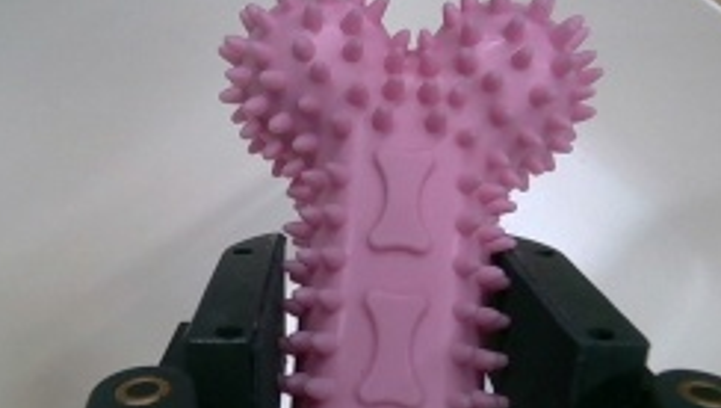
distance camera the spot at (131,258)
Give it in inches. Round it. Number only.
9
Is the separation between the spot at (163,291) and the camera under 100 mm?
Nope
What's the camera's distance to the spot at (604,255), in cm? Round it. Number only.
26
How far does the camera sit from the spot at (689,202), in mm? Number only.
256
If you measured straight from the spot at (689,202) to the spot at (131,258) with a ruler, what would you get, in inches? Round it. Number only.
8
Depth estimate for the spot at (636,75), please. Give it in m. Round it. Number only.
0.25
